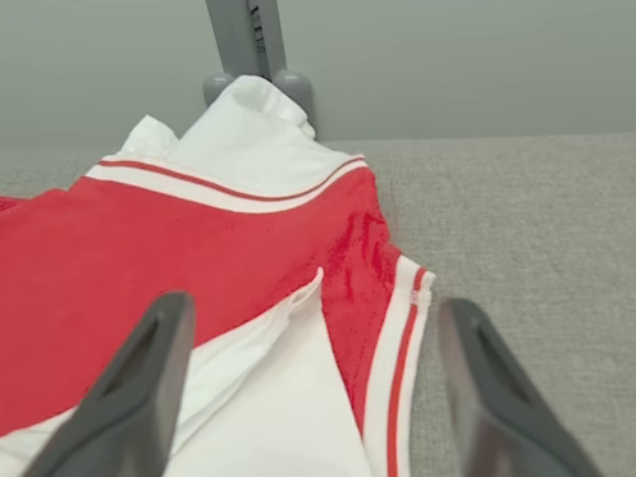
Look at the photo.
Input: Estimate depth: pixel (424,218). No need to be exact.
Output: About 29 cm
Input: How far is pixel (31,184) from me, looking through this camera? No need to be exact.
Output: About 35 cm
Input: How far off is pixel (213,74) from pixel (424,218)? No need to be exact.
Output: About 39 cm
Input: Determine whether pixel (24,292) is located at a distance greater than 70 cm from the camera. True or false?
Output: False
